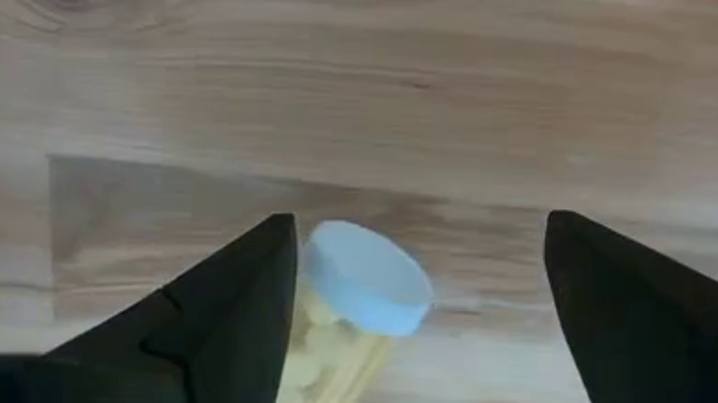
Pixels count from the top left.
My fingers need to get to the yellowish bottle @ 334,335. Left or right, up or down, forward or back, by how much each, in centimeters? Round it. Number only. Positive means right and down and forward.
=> [-2, +3, +1]
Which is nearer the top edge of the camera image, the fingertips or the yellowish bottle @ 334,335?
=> the fingertips
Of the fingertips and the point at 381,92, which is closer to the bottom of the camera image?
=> the fingertips
